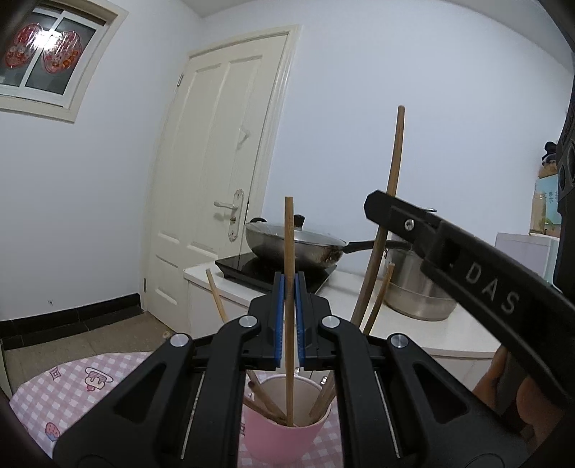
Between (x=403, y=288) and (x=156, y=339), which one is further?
(x=156, y=339)

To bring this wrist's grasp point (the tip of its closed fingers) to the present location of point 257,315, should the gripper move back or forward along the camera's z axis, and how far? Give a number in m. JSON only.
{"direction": "back", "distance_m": 0.048}

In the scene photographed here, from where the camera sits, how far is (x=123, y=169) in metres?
1.144

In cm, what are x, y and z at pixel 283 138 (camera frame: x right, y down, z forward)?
(-2.9, -38.7, 97.7)

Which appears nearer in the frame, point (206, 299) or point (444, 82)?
point (206, 299)

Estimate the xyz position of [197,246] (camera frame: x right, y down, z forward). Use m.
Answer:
(-0.506, 0.133, 1.154)

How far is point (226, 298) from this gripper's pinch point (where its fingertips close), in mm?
420

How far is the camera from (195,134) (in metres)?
1.175

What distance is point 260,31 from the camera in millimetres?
1020

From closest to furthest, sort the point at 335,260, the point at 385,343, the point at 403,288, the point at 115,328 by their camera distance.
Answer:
the point at 385,343
the point at 403,288
the point at 335,260
the point at 115,328

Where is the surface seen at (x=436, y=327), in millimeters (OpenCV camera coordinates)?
(371, 265, 422)

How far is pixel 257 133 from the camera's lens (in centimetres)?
101.6

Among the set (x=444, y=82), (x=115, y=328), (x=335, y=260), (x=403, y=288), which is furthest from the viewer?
(x=115, y=328)

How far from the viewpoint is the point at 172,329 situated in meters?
1.274

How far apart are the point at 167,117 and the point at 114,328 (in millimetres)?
1509

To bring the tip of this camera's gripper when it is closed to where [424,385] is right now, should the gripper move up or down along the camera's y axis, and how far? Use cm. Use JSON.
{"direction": "down", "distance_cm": 1.6}

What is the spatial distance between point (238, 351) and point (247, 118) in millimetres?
1150

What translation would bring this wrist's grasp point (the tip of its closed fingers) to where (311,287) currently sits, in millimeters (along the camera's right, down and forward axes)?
(54, 124, 395)

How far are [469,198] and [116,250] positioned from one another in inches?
79.55

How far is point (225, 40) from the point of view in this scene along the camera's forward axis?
3.653 ft

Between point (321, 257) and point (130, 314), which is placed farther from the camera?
point (130, 314)

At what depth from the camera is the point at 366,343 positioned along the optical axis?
0.208ft

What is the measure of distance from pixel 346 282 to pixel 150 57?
184.4cm

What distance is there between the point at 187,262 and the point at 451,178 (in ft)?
4.594

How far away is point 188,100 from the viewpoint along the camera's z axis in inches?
47.82

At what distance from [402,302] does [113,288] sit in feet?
5.628

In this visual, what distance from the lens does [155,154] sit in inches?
51.54
